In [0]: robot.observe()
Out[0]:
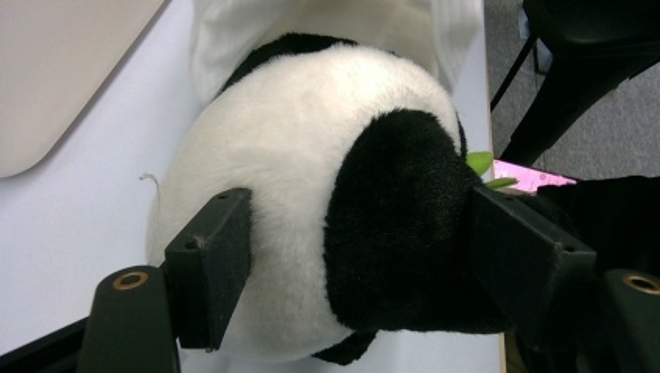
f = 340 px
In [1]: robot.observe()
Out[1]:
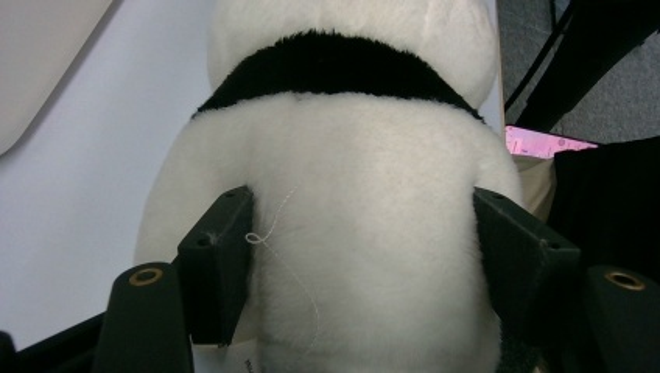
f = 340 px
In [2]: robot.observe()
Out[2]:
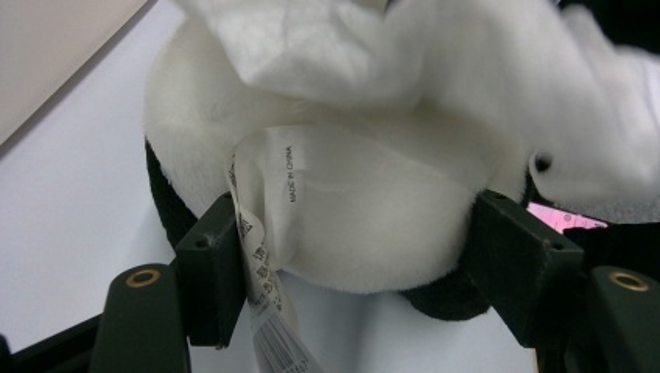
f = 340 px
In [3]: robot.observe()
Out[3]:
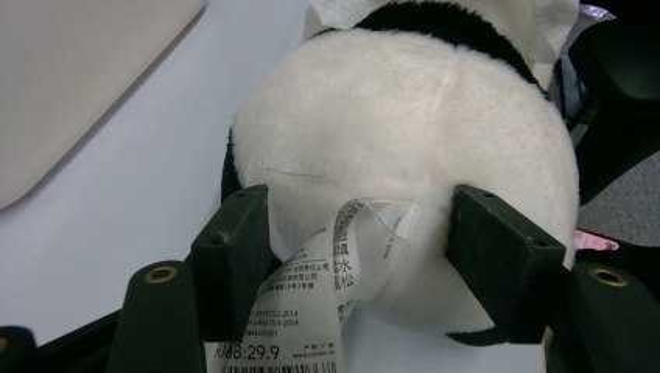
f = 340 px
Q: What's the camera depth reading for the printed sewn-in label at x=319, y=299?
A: 7.6 cm.
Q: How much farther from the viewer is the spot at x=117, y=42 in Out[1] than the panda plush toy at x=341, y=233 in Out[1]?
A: 15.7 cm.
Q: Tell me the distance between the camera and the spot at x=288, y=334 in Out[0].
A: 9.5 cm.
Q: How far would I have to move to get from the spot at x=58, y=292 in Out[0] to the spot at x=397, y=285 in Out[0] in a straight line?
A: 21.7 cm.
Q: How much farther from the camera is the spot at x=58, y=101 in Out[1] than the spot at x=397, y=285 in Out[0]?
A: 14.2 cm.
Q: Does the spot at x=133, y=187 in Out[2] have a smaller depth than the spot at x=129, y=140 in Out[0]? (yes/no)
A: Yes.
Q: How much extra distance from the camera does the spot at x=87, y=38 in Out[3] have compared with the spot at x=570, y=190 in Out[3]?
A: 7.5 cm.
